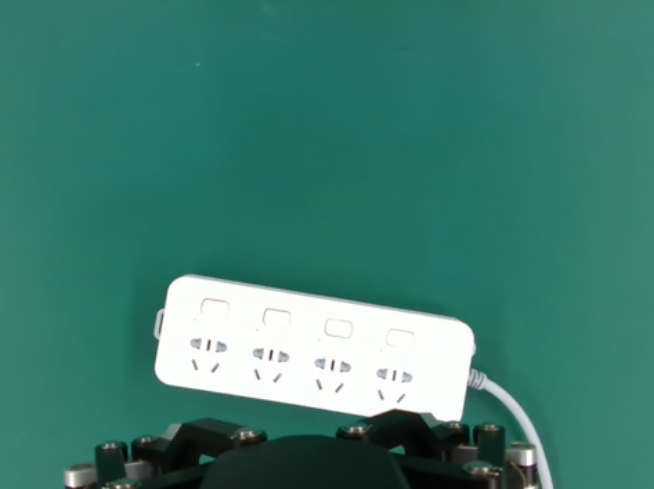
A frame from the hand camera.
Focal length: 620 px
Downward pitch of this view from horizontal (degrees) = 88
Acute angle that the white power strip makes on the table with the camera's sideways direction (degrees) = 9
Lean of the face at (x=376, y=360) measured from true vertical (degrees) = 89
